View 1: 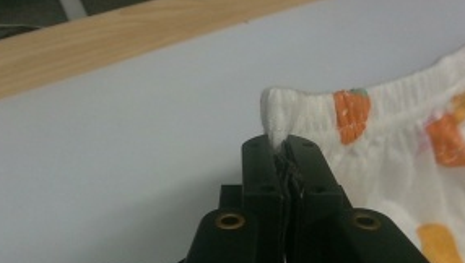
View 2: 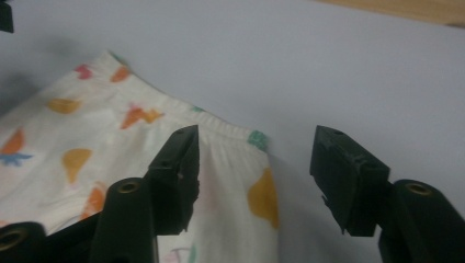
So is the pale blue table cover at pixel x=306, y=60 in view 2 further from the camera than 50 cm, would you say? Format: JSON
{"estimate": false}

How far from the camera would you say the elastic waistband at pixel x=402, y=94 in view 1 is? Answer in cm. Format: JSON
{"estimate_cm": 18}

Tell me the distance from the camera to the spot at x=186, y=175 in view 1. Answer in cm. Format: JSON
{"estimate_cm": 21}

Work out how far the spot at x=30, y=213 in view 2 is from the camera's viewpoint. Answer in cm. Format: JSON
{"estimate_cm": 16}

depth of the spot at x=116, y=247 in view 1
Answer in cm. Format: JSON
{"estimate_cm": 18}

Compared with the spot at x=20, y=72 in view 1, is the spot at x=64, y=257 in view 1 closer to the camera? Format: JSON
{"estimate": true}

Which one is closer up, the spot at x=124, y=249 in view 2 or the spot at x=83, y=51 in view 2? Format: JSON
{"estimate": "spot at x=124, y=249 in view 2"}

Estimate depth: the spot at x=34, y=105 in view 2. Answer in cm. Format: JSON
{"estimate_cm": 21}

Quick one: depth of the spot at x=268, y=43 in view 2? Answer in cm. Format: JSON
{"estimate_cm": 20}

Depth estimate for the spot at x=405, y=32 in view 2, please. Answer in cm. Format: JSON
{"estimate_cm": 19}

